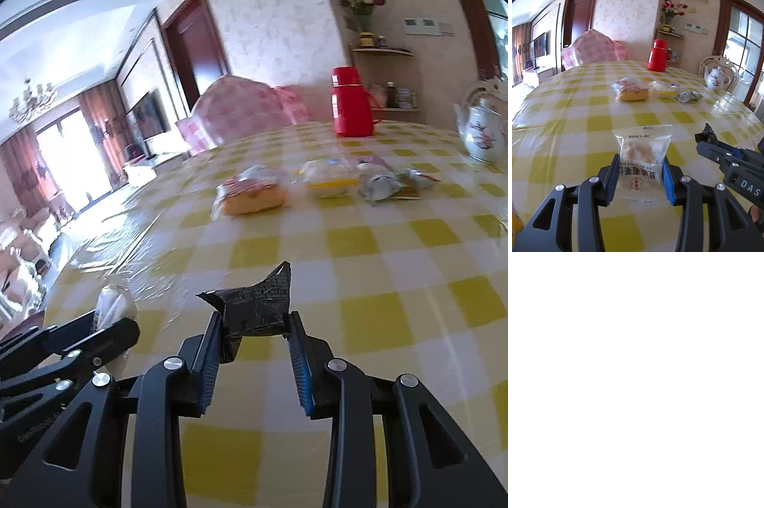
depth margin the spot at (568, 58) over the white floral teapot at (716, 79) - 34.9 cm
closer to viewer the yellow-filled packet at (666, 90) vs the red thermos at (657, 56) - The yellow-filled packet
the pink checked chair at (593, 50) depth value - 103.9 cm
